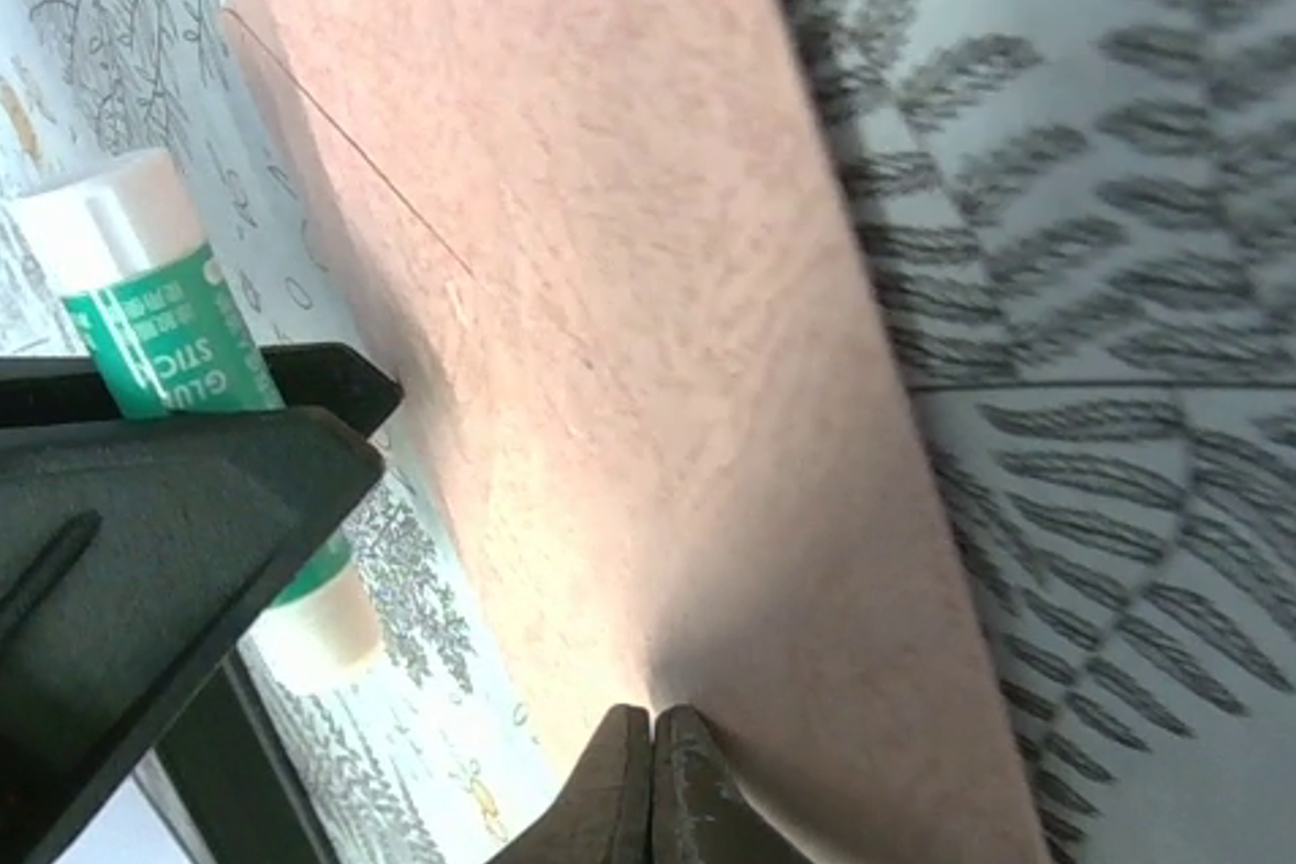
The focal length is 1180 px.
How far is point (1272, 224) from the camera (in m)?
0.07
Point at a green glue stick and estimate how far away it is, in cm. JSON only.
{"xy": [112, 226], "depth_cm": 13.7}
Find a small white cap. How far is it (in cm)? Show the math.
Position in the image: (319, 631)
Endpoints: (269, 669), (374, 607)
Apparent size = sqrt((374 - 269)^2 + (669 - 607)^2) = 122 px
Physical size: about 1.7 cm
Depth = focal length * physical size / apparent size = 1180 * 1.7 / 122 = 16.4 cm
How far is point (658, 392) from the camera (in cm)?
11.8
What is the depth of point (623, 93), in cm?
10.0
